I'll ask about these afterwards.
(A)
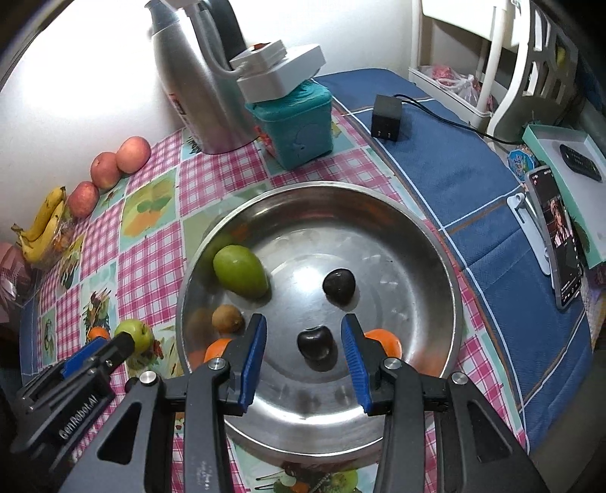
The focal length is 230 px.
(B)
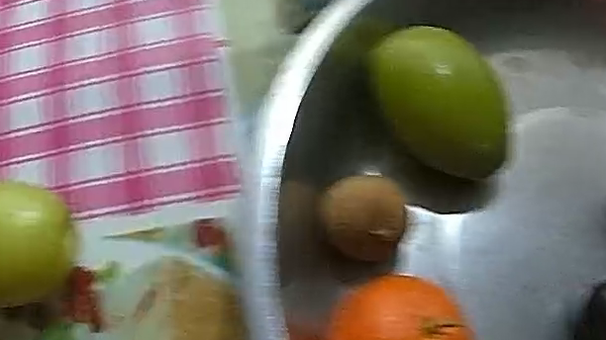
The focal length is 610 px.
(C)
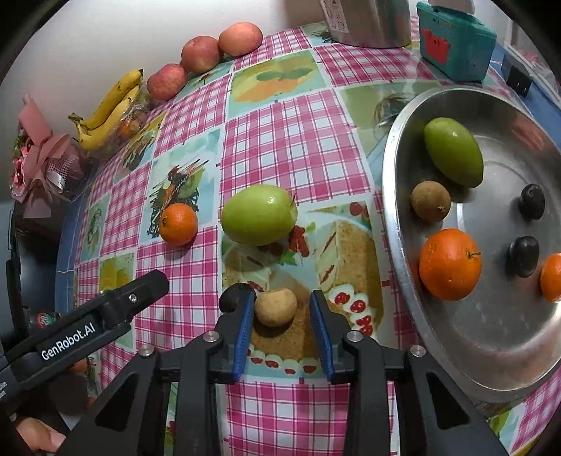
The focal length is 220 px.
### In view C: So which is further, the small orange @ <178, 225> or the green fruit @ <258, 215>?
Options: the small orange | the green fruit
the small orange

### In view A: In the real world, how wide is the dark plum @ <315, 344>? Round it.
3 centimetres

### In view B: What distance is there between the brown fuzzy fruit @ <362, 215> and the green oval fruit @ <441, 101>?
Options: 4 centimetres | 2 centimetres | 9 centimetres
4 centimetres

